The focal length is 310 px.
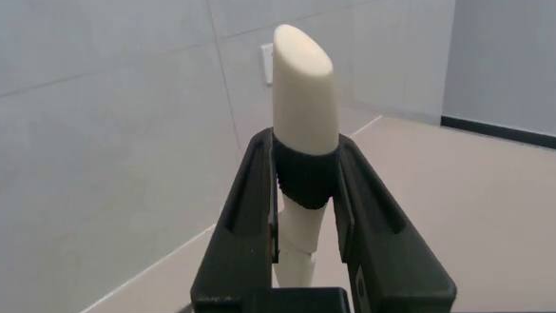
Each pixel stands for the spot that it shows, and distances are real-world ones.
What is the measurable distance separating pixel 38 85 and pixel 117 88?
0.321ft

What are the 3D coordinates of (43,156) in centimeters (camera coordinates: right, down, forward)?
(-33.1, 0.0, 43.1)

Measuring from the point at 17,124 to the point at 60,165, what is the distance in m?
0.08

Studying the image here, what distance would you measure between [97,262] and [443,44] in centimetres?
145.4

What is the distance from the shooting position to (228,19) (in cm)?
56.7

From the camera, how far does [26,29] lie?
37.9 centimetres

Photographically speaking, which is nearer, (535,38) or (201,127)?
(201,127)

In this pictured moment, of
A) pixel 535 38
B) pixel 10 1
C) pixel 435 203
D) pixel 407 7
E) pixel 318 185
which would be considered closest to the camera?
pixel 318 185

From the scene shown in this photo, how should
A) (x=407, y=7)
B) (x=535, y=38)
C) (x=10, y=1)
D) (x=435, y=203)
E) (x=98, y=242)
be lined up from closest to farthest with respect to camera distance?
(x=10, y=1), (x=98, y=242), (x=435, y=203), (x=407, y=7), (x=535, y=38)

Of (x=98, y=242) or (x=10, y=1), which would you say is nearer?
(x=10, y=1)

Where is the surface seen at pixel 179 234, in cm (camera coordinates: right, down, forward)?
(-20.6, 16.2, 63.9)

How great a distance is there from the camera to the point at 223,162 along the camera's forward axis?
0.66m

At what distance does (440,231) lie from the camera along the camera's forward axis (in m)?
0.61

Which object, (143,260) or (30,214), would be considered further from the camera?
(143,260)

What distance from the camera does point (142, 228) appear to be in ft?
1.89

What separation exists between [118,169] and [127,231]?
12.2cm

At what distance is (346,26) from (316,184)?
2.686ft

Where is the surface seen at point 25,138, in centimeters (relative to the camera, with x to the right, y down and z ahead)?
(-34.0, -2.4, 41.0)

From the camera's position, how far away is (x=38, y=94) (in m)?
0.41

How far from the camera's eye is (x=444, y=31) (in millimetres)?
1282

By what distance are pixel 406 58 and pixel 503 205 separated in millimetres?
648

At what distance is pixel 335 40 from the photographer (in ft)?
2.63

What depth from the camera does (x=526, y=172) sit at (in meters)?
0.75
